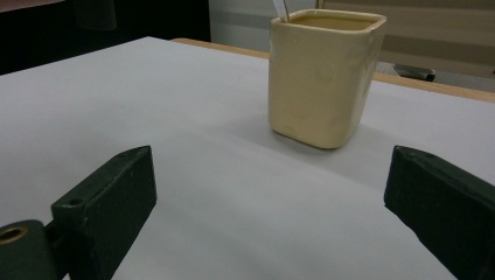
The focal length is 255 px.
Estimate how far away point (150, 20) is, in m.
1.253
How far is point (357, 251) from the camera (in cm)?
15.9
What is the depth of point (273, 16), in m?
1.489
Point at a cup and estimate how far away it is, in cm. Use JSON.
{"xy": [322, 75], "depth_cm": 19.7}
